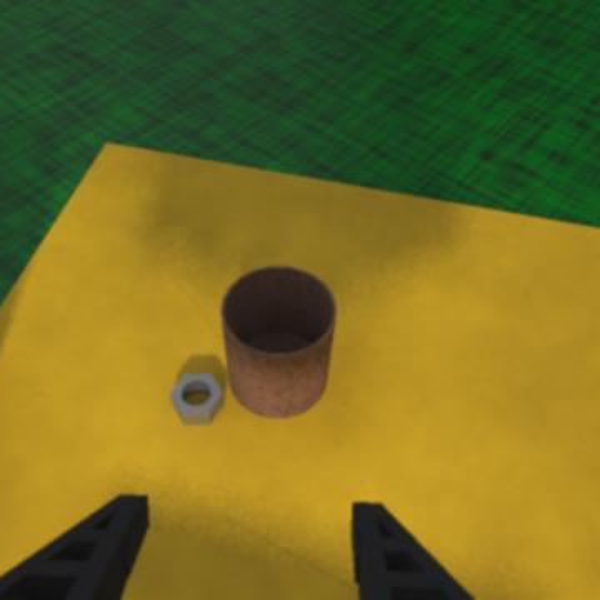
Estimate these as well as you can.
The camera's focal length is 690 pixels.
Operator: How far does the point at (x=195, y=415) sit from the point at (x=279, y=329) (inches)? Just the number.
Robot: 1.9
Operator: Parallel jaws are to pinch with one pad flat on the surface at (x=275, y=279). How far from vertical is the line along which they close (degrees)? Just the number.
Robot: 89
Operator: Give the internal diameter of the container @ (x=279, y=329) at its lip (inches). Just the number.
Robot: 1.4
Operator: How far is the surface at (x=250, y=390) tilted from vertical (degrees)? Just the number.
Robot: 1
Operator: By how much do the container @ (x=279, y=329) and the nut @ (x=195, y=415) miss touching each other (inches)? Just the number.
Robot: 0.2
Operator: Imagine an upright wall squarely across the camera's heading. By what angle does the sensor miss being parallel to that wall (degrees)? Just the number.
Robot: 51
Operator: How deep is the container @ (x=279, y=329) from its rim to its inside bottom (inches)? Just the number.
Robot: 1.5
